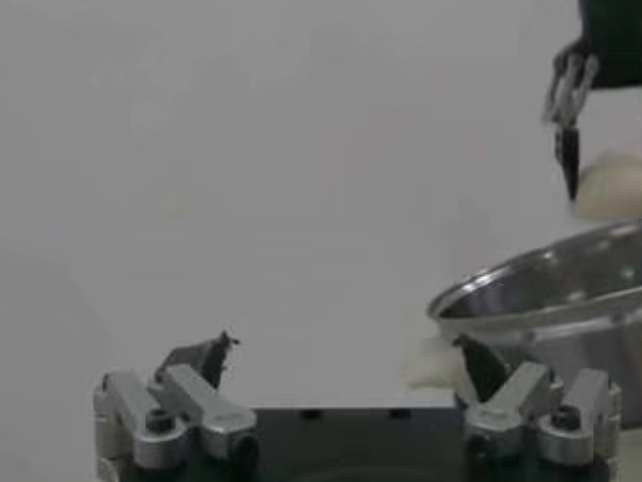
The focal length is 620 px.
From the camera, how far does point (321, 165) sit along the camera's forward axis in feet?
2.405

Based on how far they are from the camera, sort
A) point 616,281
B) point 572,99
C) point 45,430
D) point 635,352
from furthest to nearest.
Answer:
point 45,430, point 616,281, point 572,99, point 635,352

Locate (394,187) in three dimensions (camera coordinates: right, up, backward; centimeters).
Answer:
(8.9, 6.5, -74.1)

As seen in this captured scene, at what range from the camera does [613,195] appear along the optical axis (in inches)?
18.09

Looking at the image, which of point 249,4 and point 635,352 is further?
point 249,4

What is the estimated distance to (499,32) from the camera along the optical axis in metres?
0.750

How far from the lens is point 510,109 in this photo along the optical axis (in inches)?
29.62

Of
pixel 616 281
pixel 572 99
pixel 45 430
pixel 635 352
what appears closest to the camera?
pixel 635 352

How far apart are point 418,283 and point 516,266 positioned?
7.36 inches

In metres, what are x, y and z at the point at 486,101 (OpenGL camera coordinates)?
(0.203, 0.171, -0.750)

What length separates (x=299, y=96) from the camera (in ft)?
2.390

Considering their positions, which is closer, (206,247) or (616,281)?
(616,281)

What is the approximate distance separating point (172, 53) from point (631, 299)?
1.872 feet

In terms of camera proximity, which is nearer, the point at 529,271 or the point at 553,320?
the point at 553,320

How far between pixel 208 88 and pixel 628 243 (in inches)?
18.75

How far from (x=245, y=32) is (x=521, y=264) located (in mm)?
412

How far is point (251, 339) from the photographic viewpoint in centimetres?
72.9

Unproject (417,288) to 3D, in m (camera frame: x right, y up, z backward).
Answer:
(0.115, -0.056, -0.746)

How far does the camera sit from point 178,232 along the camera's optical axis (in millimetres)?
717

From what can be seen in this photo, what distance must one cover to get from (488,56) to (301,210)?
299mm

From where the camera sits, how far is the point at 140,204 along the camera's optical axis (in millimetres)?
711

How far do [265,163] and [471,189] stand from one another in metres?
0.251

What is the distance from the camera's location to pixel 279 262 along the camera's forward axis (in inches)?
28.76
